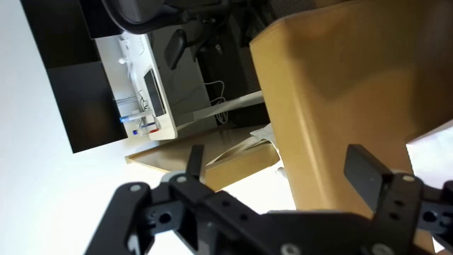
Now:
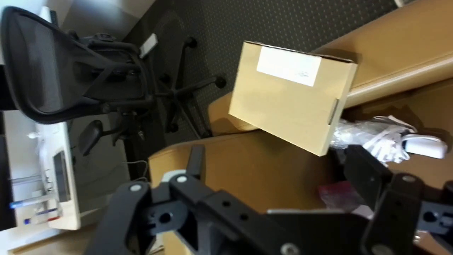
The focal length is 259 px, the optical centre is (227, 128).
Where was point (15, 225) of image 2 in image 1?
[126, 136]
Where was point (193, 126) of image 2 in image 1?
hidden
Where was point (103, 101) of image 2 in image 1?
[181, 10]
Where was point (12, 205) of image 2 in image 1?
[121, 119]
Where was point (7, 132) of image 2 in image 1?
[102, 59]
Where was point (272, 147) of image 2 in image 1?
[400, 11]
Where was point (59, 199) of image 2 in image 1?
[155, 115]
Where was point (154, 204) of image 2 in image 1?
on the gripper
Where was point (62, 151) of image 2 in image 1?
[151, 69]
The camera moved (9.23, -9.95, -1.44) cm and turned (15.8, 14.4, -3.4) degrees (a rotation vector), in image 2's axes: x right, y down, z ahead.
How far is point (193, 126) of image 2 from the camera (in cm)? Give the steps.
Same point in image 1: hidden, so can't triangulate
Estimated depth ≈ 167.3 cm
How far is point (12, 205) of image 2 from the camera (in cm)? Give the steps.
Same point in image 1: (121, 119)
Lens distortion: small
With the camera's turn undone = (121, 119) rotated by (-15.8, -14.4, 3.4) degrees = (28, 187)
Parallax in y = 187 - 205 = -18 px
Pixels from centre = 187 - 128 = 59 px
Depth = (focal length * move down - pixels from centre * move ahead) / parallax = (259 * (-9.95) - 59 * (-1.44)) / (-18) = (-2577.05 - (-84.96)) / (-18) = -2492.09 / (-18) = 138.4 cm
